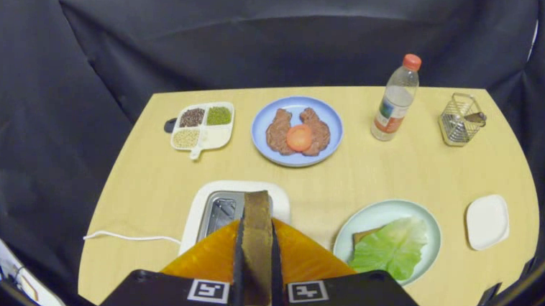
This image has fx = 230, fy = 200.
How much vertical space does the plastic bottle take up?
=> It's 23.4 centimetres tall.
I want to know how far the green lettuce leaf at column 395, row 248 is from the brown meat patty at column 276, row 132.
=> Roughly 37.7 centimetres.
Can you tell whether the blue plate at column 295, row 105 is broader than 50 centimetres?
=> no
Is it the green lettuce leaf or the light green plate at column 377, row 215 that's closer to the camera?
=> It's the green lettuce leaf.
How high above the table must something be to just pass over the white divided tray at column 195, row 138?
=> Its top is 2.2 centimetres up.
